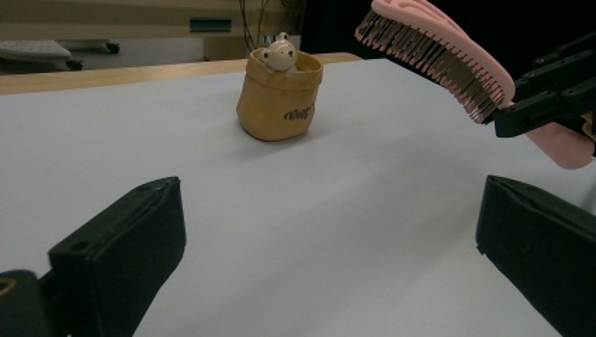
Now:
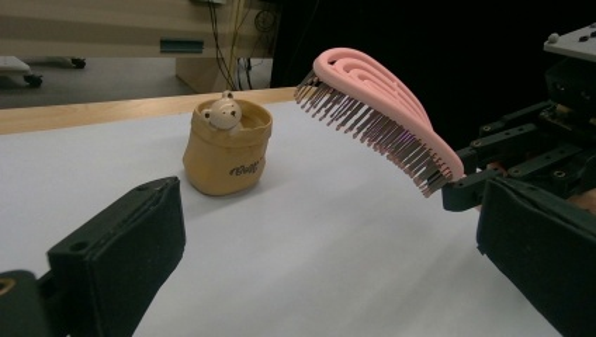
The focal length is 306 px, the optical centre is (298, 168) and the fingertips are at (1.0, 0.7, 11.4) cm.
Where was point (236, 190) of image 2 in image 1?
[288, 136]
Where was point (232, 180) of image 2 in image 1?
[286, 124]
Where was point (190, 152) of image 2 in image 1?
[245, 99]
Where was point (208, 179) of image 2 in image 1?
[263, 123]
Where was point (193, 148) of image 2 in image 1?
[248, 94]
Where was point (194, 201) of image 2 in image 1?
[248, 145]
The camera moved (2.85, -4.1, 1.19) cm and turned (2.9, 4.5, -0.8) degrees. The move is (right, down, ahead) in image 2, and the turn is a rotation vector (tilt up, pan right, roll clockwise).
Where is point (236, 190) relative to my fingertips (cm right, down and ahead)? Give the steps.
Same point in image 1: (288, 136)
Lens distortion: small
Corrected for the turn = (288, 136) rotated by (-2.9, -4.5, 0.8) degrees = (264, 151)
Disparity in y = 151 - 190 = -39 px
Pixels from centre = 151 - 168 = -17 px
Depth = (focal length · move down - pixels from centre · move ahead) / disparity = (306 · (-4.1) - (-17) · 1.19) / (-39) = (-1254.6 - (-20.23)) / (-39) = -1234.37 / (-39) = 31.7 cm
Right of the camera = (x - centre x) · depth / focal length = (236 - 298) · 31.7 / 306 = -6.4 cm
Down from the camera = (y - centre y) · depth / focal length = (190 - 168) · 31.7 / 306 = 2.3 cm
From the fingertips = (right, down, depth) - fingertips = (-6.4, 2.3, 31.7) - (1.0, 0.7, 11.4) = (-7.4, 1.6, 20.3) cm
Would closing now pinch that exact spot? no
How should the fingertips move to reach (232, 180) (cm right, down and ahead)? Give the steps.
Same point in image 1: (286, 124)
Lens distortion: small
Corrected for the turn = (286, 124) rotated by (-2.9, -4.5, 0.8) degrees = (262, 139)
Disparity in y = 139 - 180 = -41 px
Pixels from centre = 139 - 168 = -29 px
Depth = (focal length · move down - pixels from centre · move ahead) / disparity = (306 · (-4.1) - (-29) · 1.19) / (-41) = (-1254.6 - (-34.51)) / (-41) = -1220.09 / (-41) = 29.8 cm
Right of the camera = (x - centre x) · depth / focal length = (232 - 298) · 29.8 / 306 = -6.4 cm
Down from the camera = (y - centre y) · depth / focal length = (180 - 168) · 29.8 / 306 = 1.2 cm
From the fingertips = (right, down, depth) - fingertips = (-6.4, 1.2, 29.8) - (1.0, 0.7, 11.4) = (-7.4, 0.5, 18.4) cm
Would closing now pinch that exact spot? no
